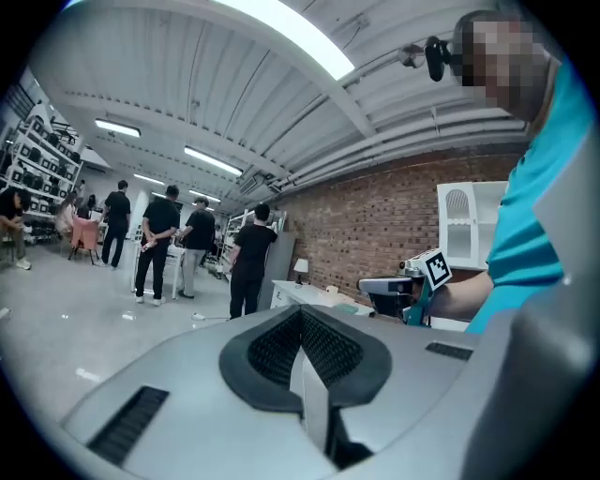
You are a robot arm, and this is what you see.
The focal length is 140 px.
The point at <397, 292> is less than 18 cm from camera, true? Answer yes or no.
No.
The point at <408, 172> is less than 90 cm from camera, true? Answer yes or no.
No.
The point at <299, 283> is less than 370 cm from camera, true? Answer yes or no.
Yes.
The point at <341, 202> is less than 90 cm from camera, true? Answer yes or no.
No.
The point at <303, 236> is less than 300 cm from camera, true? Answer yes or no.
Yes.
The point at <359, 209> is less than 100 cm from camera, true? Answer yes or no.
No.
